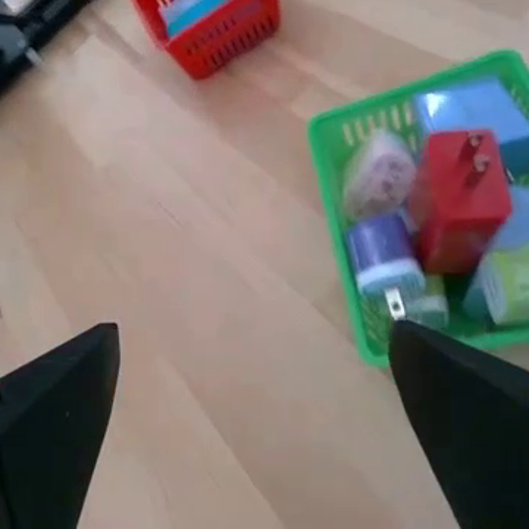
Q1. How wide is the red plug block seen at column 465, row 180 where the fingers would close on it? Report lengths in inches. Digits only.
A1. 1.7

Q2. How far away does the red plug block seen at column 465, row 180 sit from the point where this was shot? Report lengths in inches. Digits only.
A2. 7.7

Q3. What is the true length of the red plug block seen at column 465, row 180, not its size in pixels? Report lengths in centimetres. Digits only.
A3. 6.8

